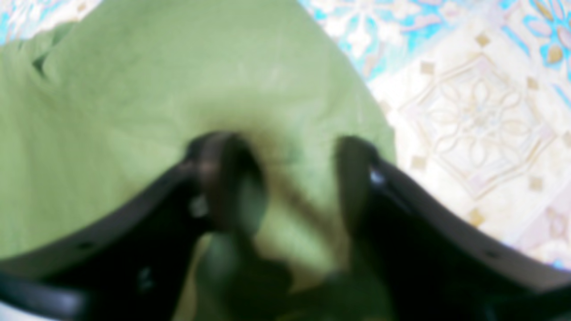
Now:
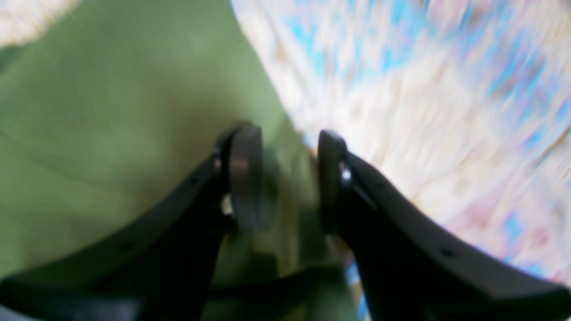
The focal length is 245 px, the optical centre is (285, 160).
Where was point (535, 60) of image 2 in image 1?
out of view
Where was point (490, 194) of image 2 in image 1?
out of view
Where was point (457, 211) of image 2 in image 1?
[544, 209]
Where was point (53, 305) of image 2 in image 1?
on the gripper
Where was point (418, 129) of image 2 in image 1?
[470, 110]
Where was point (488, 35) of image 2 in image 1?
out of view
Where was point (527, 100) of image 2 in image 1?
out of view
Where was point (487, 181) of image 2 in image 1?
out of view
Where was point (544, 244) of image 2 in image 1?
out of view
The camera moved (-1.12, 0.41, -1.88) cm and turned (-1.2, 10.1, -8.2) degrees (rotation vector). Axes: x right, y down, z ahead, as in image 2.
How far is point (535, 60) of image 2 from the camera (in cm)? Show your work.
In image 1: out of view, so can't triangulate
Depth by eye ~ 17.9 cm
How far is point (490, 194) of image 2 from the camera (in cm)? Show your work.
In image 1: out of view, so can't triangulate
Depth by eye ~ 15.0 cm
